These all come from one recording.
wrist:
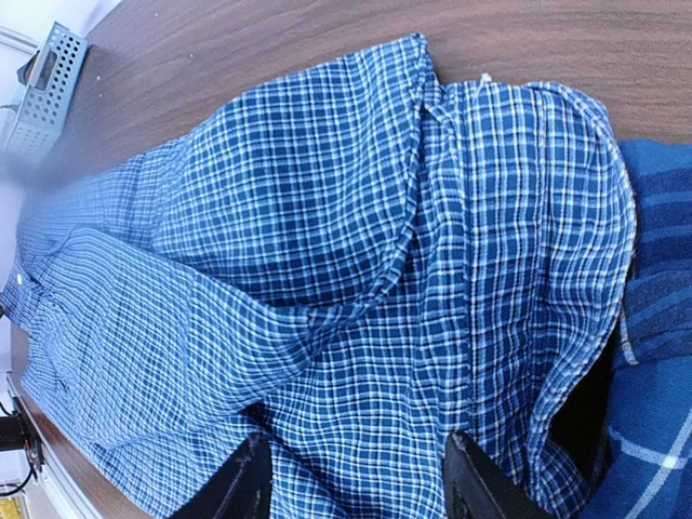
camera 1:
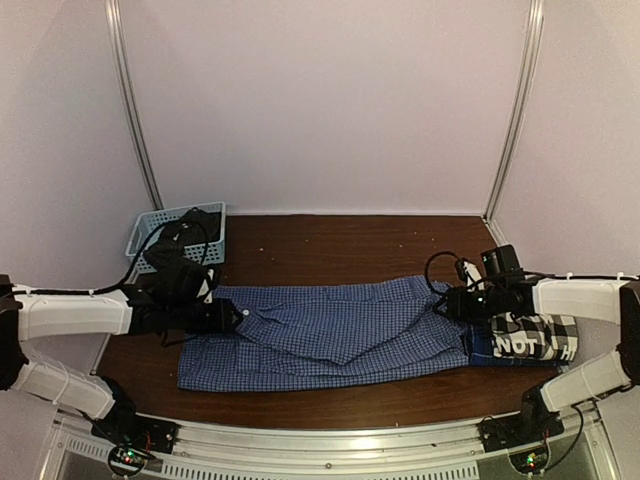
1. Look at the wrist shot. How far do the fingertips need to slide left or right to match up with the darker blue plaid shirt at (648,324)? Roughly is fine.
7 cm right
